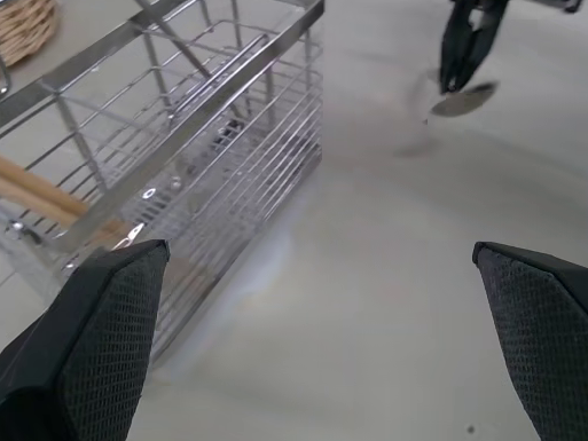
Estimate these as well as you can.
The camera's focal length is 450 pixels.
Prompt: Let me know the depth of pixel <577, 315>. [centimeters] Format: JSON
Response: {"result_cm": 6.9}

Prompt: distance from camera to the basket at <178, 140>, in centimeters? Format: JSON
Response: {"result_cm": 19.9}

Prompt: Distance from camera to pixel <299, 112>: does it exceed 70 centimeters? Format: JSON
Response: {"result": false}

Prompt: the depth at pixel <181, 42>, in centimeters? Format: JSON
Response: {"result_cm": 26.0}

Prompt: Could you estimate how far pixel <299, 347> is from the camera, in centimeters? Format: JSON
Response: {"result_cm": 27.1}

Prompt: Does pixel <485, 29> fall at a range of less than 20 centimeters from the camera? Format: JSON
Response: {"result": false}

